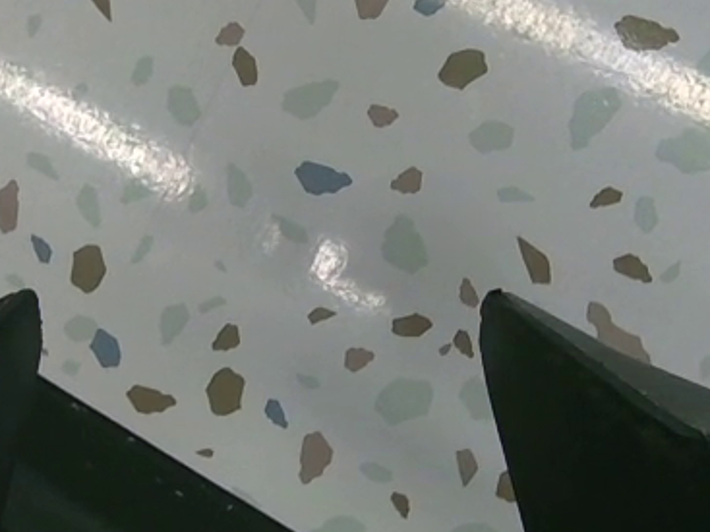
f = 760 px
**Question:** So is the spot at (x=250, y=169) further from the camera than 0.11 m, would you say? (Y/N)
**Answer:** Y

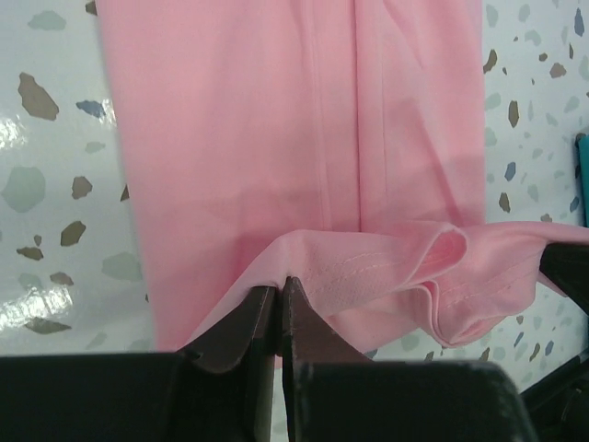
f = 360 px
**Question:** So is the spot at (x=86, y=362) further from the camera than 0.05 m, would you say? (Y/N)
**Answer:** N

